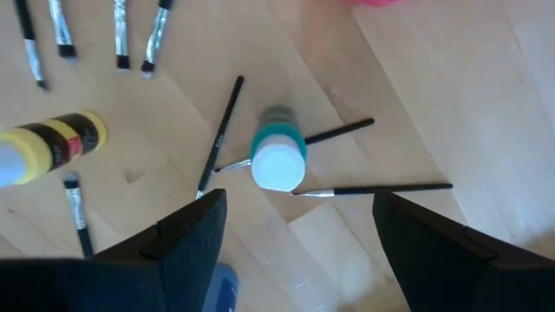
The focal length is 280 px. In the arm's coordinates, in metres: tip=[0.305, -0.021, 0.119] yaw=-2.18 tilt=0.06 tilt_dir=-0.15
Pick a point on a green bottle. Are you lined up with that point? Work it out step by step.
Green bottle: pixel (277, 159)
Spot straight below the gripper: (298, 169)
Offset right in the image ≈ -0.011 m
Offset up in the image ≈ 0.006 m
Image right, in the arm's axes = (cos(yaw), sin(yaw)) = (cos(-2.18), sin(-2.18)) = (-0.572, -0.820)
Image up, in the arm's axes = (-sin(yaw), cos(yaw)) = (0.820, -0.572)
Move = offset right · image right + offset up · image up = -0.011 · (-0.572, -0.820) + 0.006 · (0.820, -0.572) = (0.011, 0.006) m
Target = tip + move = (0.305, -0.021) + (0.011, 0.006) = (0.316, -0.015) m
Length of the move = √(0.011² + 0.006²) = 0.013 m
Lined up (within 0.02 m)? 0.013 < 0.02, so yes
